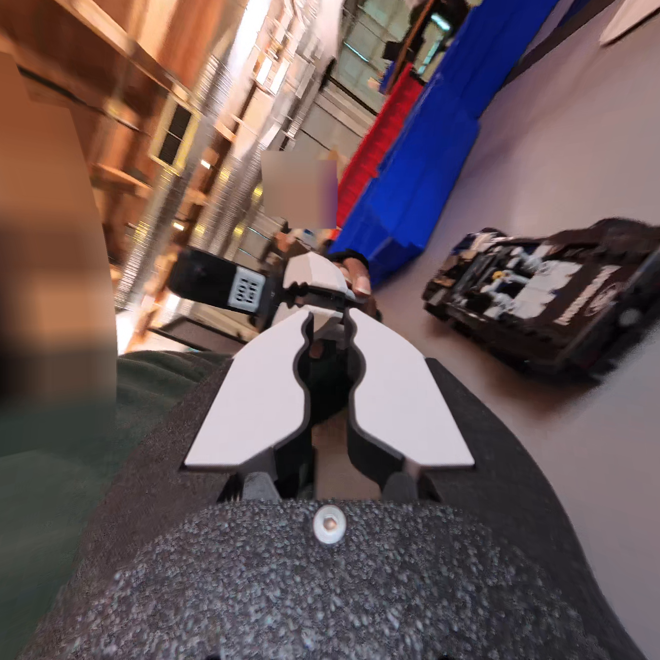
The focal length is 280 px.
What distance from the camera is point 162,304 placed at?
4570 millimetres

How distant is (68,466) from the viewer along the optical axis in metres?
0.215

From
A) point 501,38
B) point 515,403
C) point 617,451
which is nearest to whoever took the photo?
point 617,451

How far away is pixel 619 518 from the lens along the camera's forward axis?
0.092m

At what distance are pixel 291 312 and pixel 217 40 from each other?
428.3 centimetres

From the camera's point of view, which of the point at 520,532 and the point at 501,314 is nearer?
the point at 520,532

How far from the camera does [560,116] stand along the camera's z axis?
0.255m

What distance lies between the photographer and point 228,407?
0.251 ft

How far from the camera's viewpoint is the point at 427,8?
2.244m

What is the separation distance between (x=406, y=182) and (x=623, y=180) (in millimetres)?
255

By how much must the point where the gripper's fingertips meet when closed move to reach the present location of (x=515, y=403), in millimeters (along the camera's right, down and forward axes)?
(98, 47, 2)

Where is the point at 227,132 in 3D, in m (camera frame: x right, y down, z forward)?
(-1.565, -3.011, 4.222)

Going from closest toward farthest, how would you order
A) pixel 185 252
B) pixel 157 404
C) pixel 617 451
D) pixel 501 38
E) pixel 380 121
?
1. pixel 617 451
2. pixel 185 252
3. pixel 157 404
4. pixel 501 38
5. pixel 380 121

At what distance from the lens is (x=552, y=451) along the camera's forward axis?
120 mm

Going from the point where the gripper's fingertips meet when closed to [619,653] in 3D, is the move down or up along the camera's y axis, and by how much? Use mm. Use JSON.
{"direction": "down", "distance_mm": 54}

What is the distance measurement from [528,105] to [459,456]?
45.1 centimetres

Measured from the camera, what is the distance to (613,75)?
0.218m

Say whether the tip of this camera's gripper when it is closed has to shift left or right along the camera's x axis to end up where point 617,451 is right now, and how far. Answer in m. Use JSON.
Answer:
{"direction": "right", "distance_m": 0.106}

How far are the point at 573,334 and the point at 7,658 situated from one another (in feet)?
1.011

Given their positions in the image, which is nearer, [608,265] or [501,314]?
[608,265]

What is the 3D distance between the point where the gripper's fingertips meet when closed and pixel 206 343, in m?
0.748

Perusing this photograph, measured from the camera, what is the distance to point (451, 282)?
211mm

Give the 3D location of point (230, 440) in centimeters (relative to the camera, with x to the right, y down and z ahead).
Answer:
(-2.4, 2.7, 6.8)

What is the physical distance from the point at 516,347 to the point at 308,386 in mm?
297

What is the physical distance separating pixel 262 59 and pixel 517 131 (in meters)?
5.462

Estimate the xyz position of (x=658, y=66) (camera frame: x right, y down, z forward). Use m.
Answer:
(0.215, -0.173, 0.181)

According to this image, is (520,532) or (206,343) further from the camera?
(206,343)
